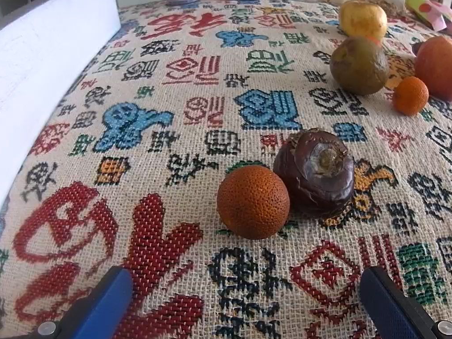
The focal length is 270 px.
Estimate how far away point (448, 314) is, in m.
0.093
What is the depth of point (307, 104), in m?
0.191
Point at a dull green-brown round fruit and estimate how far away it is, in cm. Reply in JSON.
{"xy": [358, 65], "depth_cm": 17.5}
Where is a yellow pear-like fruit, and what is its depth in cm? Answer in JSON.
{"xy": [363, 19], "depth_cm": 25.5}
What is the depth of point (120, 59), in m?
0.263
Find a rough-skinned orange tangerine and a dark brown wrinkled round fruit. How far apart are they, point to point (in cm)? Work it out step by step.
Rough-skinned orange tangerine: at (253, 201), depth ≈ 10.7 cm
Dark brown wrinkled round fruit: at (319, 172), depth ≈ 12.1 cm
Difference across the image ≈ 3.3 cm
Depth difference = 12.1 − 10.7 = 1.4 cm
Straight-line distance = √(difference across the image² + depth difference²) = √(3.3² + 1.4²) = 3.6 cm
